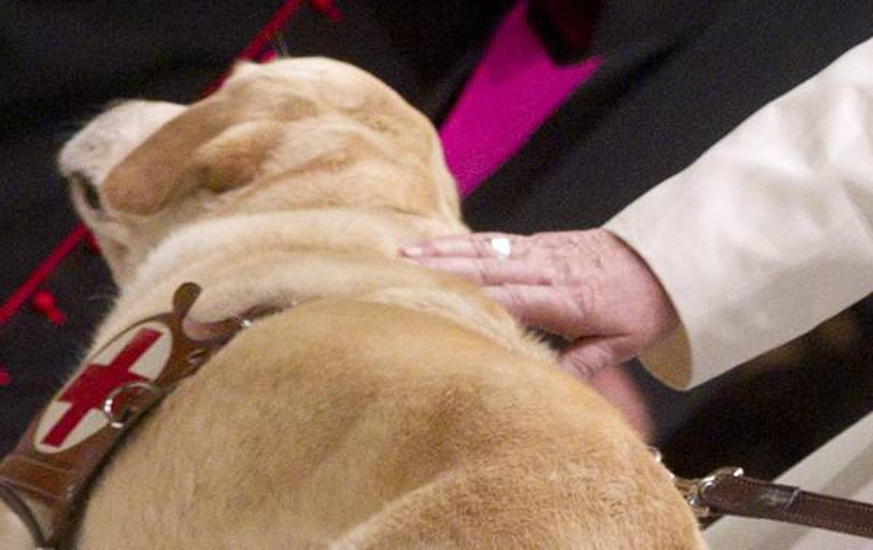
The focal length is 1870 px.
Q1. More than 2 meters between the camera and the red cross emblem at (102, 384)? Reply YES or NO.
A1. NO

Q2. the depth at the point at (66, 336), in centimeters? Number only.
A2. 139.8

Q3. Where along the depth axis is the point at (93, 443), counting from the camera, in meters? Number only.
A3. 0.988

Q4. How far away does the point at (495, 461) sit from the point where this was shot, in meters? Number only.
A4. 0.838

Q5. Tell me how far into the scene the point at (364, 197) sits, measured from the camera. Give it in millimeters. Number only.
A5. 1179

